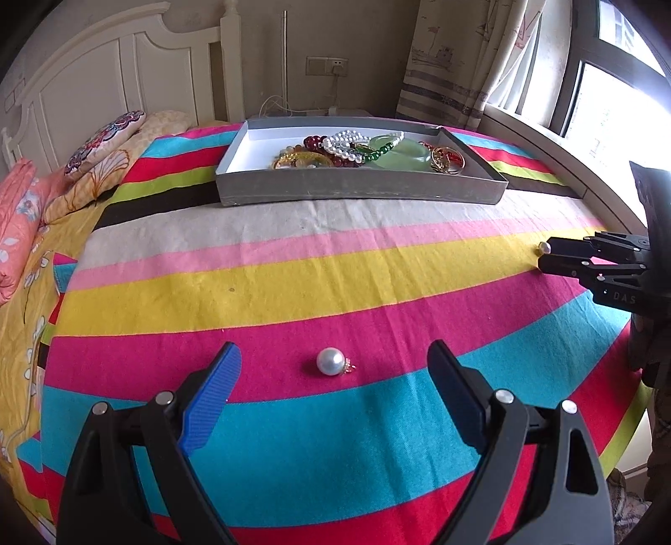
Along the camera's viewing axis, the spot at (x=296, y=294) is 154 mm out.
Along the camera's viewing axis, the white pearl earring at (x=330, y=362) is 117 mm out.
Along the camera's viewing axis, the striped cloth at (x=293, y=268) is 166 mm out.
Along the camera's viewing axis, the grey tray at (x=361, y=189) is 212 mm out.
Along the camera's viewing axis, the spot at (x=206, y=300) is 146 mm out.
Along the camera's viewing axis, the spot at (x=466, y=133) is 438 mm out.
